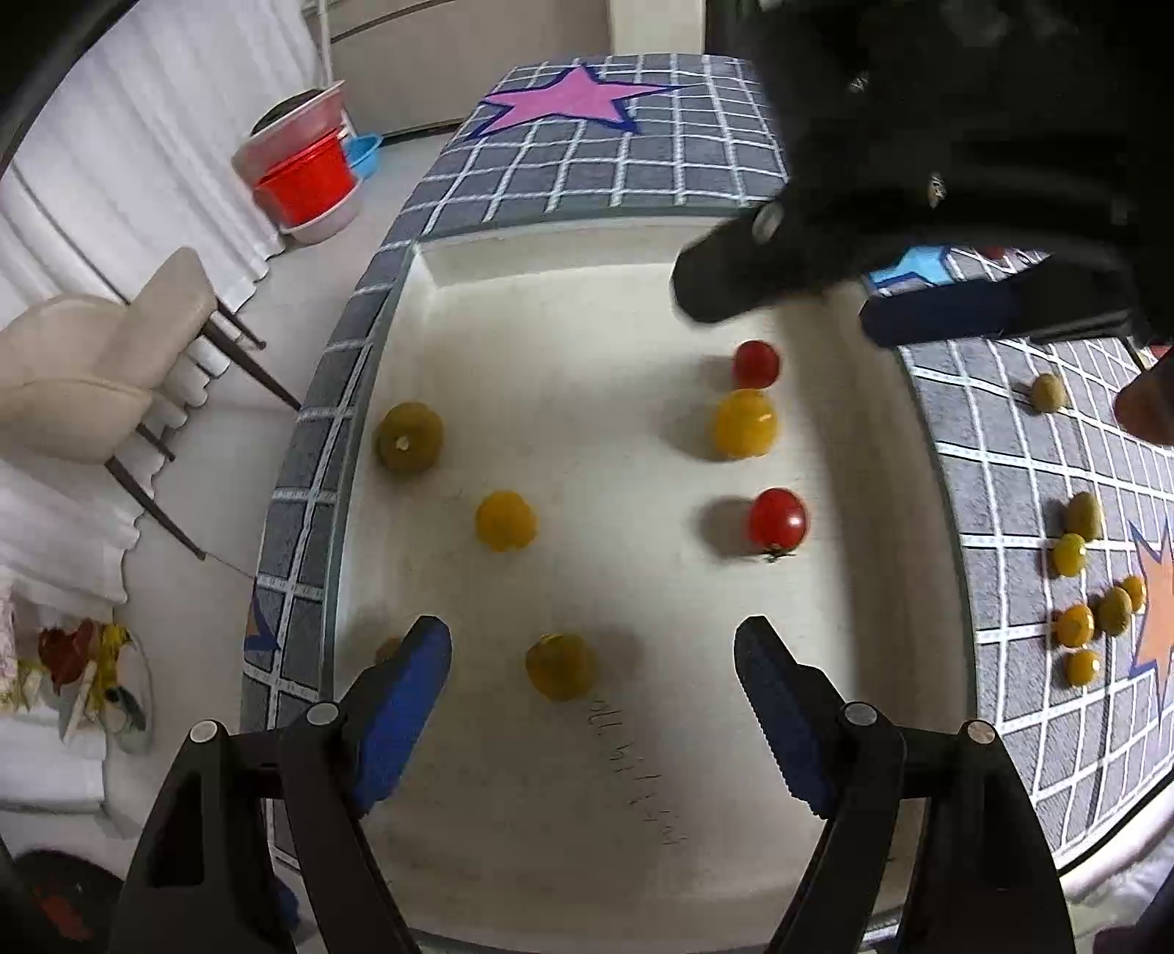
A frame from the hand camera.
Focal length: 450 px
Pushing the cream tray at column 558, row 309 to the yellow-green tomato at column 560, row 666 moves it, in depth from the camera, closer
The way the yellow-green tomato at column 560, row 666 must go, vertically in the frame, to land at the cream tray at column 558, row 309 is up.
